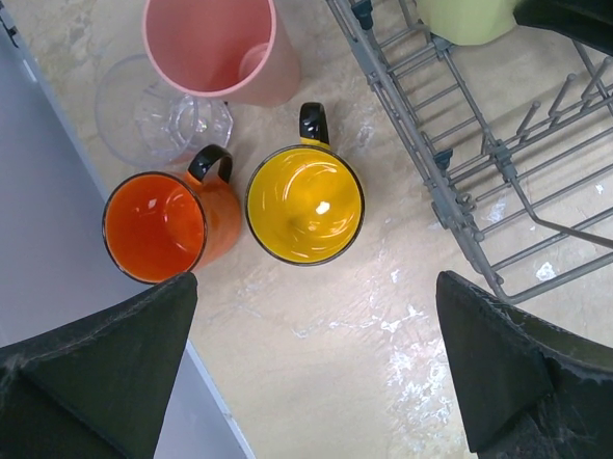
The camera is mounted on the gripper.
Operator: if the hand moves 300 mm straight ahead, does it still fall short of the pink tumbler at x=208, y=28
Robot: nope
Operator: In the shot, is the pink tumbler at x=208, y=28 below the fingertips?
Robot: nope
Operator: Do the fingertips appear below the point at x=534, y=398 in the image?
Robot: nope
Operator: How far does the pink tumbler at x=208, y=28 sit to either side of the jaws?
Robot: left: 8.8 cm
